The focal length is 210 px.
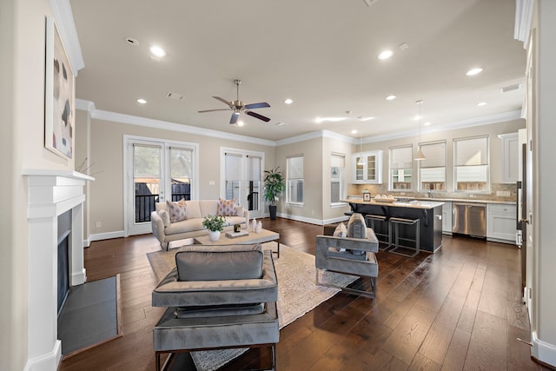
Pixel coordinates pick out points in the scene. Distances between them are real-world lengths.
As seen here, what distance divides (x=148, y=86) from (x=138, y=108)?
1.34m

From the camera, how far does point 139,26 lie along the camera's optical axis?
2.21 m

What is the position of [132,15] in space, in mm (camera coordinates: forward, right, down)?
(2062, -1419, -1661)

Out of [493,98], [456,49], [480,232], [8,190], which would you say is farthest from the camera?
[480,232]

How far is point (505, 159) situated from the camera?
185 inches

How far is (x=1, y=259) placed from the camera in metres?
1.15

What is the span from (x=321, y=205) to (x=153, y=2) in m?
5.73

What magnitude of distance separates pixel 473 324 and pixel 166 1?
13.6 ft

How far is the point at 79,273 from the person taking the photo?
279 cm

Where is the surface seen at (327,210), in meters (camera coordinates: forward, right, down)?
(6.65, 1.54, 0.79)

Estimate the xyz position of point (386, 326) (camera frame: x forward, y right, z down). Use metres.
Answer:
(1.97, 1.01, 1.31)

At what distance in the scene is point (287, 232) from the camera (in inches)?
219

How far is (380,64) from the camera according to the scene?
113 inches

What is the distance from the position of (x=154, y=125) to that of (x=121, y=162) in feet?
4.01

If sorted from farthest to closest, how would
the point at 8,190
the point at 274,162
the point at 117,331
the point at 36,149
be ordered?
the point at 274,162 → the point at 117,331 → the point at 36,149 → the point at 8,190

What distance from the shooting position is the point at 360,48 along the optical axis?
2539 millimetres

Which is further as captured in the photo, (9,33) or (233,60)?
(233,60)

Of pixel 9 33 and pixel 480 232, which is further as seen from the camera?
pixel 480 232

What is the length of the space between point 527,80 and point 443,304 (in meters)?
2.46

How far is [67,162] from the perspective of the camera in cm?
242

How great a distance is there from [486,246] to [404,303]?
3566 millimetres

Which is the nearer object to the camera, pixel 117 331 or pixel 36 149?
pixel 36 149

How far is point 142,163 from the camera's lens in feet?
17.7
